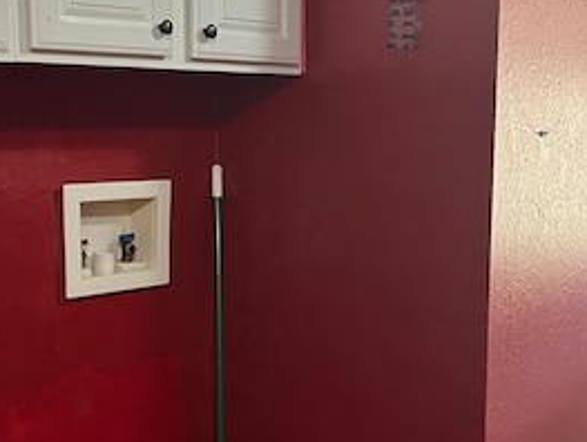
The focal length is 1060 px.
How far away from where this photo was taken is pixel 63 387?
242 cm

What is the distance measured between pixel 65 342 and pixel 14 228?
290 millimetres

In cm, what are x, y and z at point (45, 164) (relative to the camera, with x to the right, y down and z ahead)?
(-52, -12, 234)

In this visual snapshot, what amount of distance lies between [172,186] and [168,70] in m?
0.33

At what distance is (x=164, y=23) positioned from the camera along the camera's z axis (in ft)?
7.10

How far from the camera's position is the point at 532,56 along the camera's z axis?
2259mm

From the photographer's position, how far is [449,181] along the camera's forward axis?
225 centimetres

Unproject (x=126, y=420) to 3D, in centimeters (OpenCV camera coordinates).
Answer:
(-40, 48, 255)

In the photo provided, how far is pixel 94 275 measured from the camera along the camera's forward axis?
8.10 feet

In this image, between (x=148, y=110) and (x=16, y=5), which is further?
(x=148, y=110)

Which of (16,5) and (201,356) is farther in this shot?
(201,356)

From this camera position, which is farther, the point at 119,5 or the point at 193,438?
the point at 193,438

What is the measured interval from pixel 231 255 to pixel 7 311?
61 cm

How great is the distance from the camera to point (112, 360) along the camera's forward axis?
2.51 m

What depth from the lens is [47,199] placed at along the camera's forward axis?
2349 millimetres

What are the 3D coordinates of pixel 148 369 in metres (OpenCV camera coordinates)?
(-0.35, 0.36, 2.59)

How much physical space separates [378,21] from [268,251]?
0.63m

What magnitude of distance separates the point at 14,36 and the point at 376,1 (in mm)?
795

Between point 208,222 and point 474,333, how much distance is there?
782 mm

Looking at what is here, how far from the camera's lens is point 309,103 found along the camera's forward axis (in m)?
2.50

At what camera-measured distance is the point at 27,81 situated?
7.49 ft
